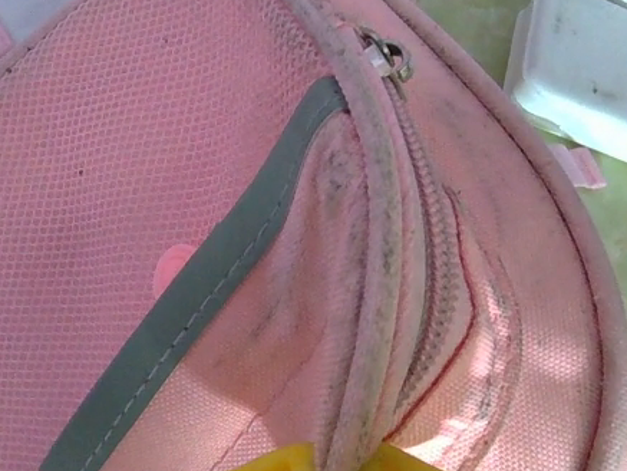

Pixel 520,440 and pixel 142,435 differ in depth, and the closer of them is pixel 520,440.
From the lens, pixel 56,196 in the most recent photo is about one hundred forty-two millimetres away.
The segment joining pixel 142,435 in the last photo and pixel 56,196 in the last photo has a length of sixty-three millimetres.
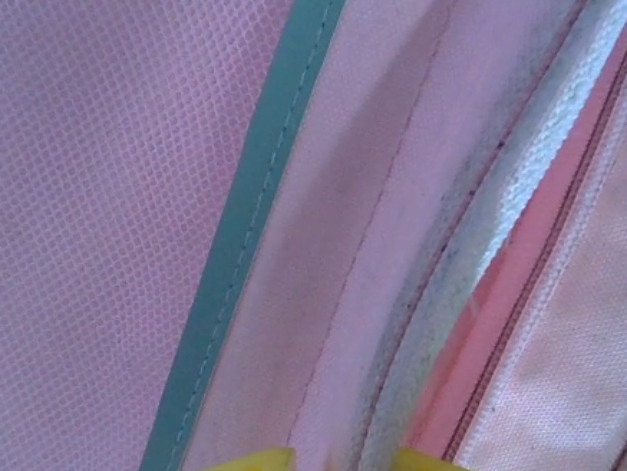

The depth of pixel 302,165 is one hundred twenty-nine millimetres.
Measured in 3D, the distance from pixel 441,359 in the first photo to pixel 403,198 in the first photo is twenty-six millimetres.
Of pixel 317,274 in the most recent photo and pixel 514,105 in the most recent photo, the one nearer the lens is pixel 514,105 in the most recent photo.
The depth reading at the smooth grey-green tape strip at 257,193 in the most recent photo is one hundred thirty millimetres.
